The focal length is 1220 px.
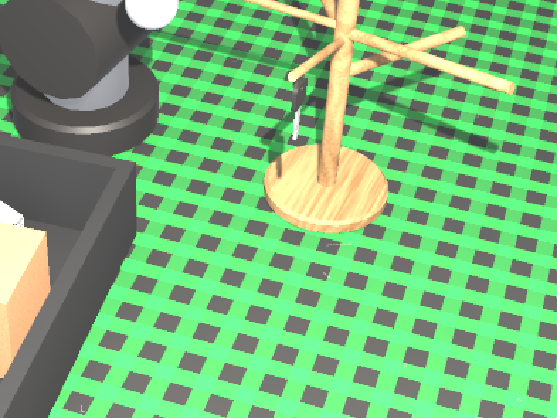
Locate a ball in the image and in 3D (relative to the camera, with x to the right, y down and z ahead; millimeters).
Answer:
(150,3), at (-94, -151, 893)

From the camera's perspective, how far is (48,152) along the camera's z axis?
924 millimetres

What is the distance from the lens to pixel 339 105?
954mm

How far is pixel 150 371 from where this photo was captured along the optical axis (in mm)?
869

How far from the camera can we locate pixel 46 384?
81.2 centimetres

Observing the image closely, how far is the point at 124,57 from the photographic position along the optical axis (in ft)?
3.306

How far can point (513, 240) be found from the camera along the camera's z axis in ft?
3.273

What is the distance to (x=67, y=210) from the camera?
0.956 metres

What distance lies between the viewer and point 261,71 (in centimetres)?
115.0
